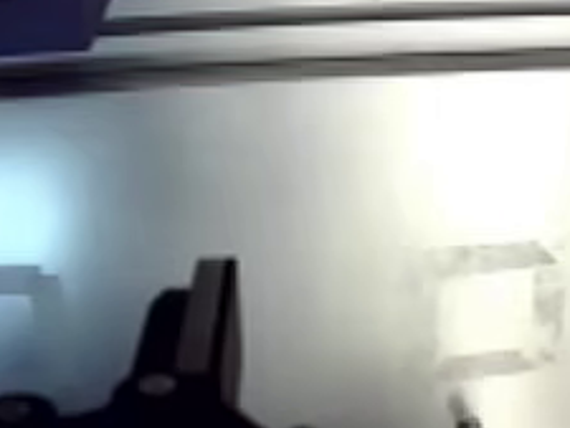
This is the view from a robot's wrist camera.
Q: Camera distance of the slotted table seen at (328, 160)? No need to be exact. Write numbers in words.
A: fifty-two centimetres
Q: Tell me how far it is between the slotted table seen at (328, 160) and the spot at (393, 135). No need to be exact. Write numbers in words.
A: four centimetres
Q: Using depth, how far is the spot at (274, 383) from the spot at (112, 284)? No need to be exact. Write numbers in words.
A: twelve centimetres
